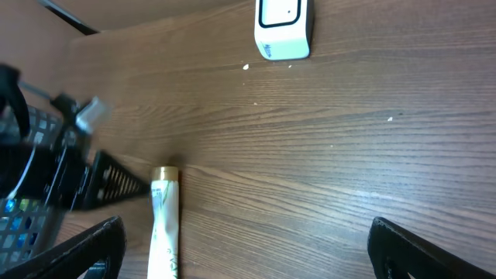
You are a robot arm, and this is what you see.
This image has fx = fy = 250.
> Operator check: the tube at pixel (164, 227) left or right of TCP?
Left.
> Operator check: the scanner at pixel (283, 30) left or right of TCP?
Right.
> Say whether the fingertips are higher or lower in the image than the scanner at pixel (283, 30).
Lower.
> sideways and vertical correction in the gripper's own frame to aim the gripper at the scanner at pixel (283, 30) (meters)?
Right: 0.058 meters, up: 0.062 meters.
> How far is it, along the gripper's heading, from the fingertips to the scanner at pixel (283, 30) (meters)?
Approximately 0.367 meters.
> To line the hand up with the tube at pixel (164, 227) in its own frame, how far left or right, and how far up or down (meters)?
Left: 0.139 meters, down: 0.243 meters.
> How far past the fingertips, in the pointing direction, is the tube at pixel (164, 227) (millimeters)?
Approximately 252 millimeters.
